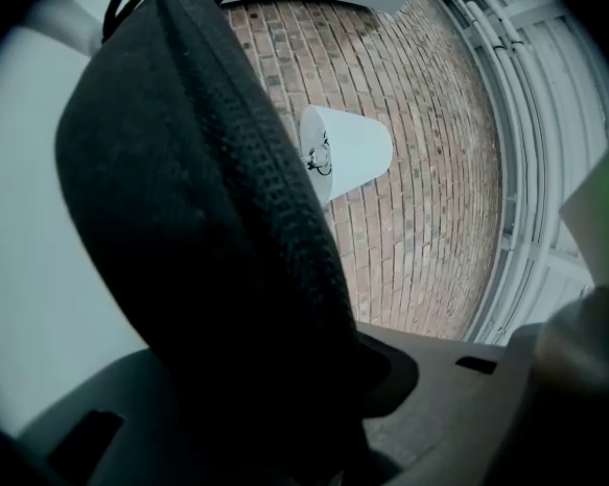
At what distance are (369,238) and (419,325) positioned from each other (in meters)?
0.788

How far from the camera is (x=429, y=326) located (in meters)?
0.870

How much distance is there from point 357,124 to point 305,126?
0.141 meters

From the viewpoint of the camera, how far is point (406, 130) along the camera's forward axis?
0.474 m

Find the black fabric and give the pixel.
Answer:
(204, 218)

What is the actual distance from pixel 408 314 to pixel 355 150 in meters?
0.897

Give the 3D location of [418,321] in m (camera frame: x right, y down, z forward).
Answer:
(0.707, 0.487, 0.806)

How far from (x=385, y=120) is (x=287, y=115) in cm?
35.3

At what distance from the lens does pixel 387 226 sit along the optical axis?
565 millimetres

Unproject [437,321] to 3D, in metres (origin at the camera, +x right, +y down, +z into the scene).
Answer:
(0.951, 0.561, 0.877)

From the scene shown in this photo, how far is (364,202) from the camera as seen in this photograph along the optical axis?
1.706 feet

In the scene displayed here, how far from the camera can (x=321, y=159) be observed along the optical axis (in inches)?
13.20

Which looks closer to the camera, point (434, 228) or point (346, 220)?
point (346, 220)

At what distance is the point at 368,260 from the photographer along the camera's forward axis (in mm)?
589

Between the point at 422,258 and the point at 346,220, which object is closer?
the point at 346,220

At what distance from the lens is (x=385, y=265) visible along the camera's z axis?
615mm

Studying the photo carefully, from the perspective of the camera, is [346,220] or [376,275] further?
[376,275]

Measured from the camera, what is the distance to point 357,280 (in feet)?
1.987
